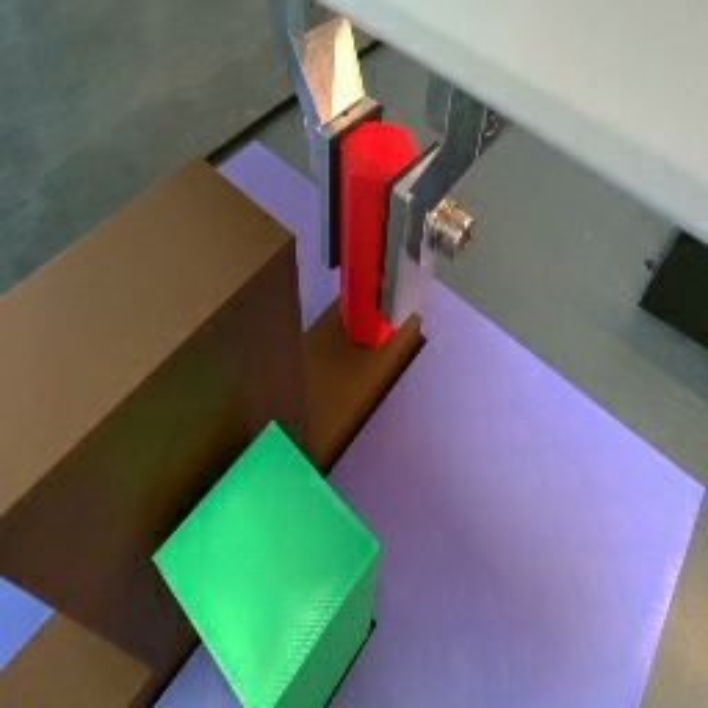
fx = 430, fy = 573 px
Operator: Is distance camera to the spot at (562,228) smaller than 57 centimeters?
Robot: Yep
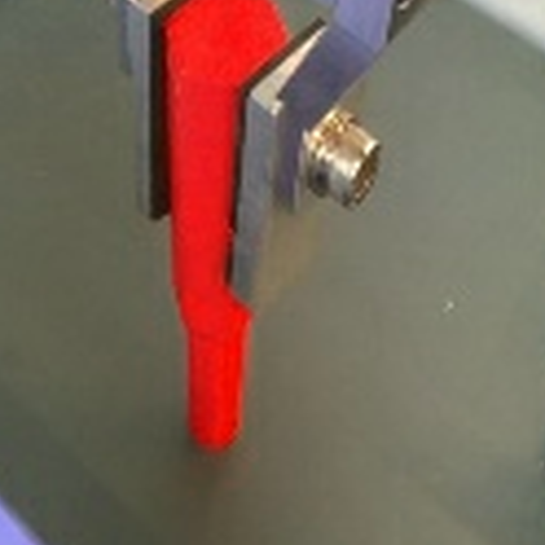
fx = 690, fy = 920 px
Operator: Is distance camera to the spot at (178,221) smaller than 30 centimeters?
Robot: Yep
